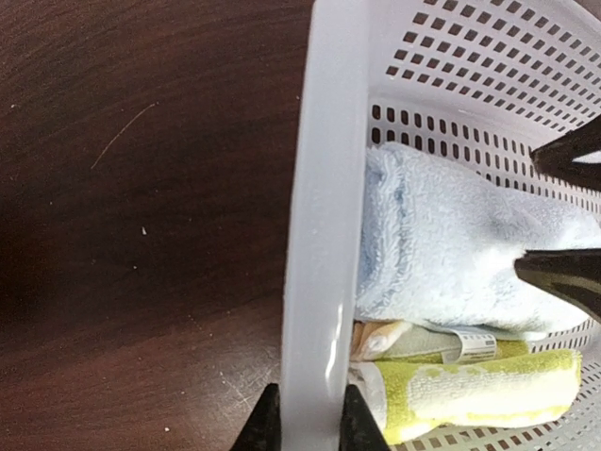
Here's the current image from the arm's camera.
### From where this photo was taken, how far away is the point at (405, 438)? Tell me briefly.
The z-distance from the camera to the point at (405, 438) is 10.4 cm.

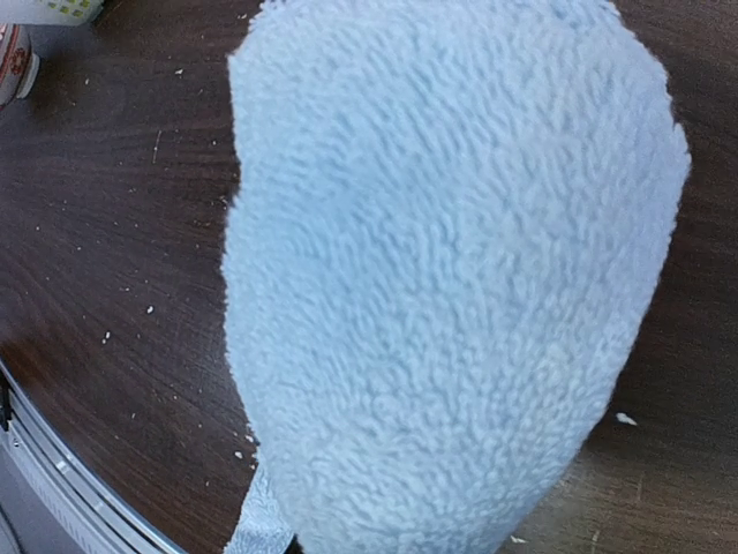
### From where this photo was taken, how far away is the point at (100, 427)? Tell me briefly.
The z-distance from the camera to the point at (100, 427) is 21.1 cm.

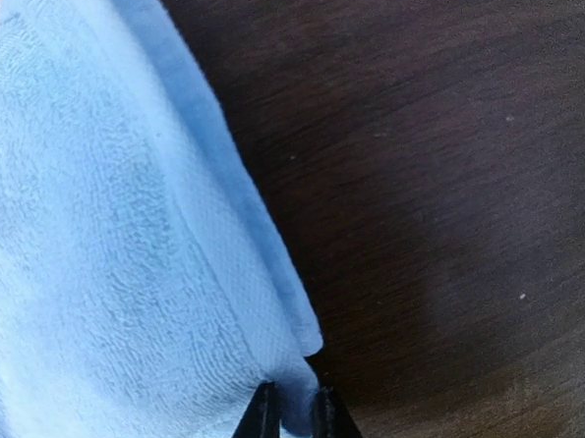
### From where this photo was taken, how far away is the point at (484, 240)? Tell me briefly.
The z-distance from the camera to the point at (484, 240) is 7.9 cm.

